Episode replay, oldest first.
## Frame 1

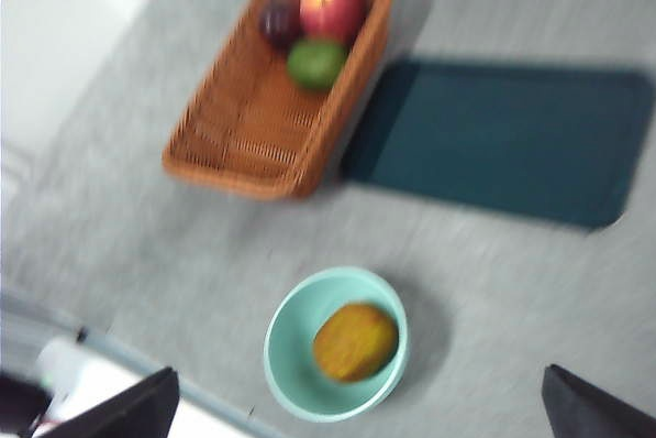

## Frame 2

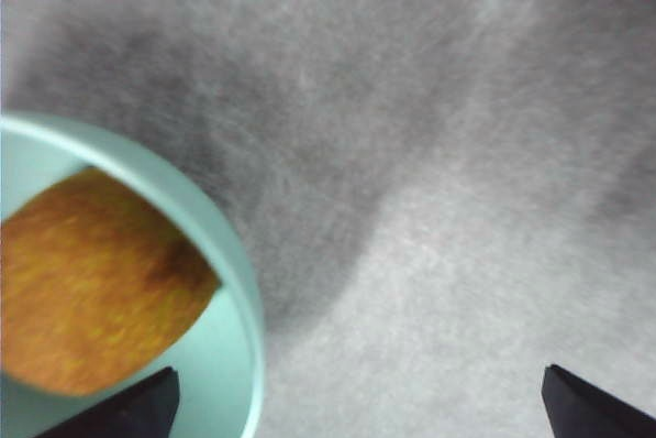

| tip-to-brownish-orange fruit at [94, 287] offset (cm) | 6.6 left / 2.2 up / 0.8 forward |
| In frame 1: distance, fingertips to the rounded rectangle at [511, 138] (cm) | 38.1 |
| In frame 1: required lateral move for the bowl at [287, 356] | left |
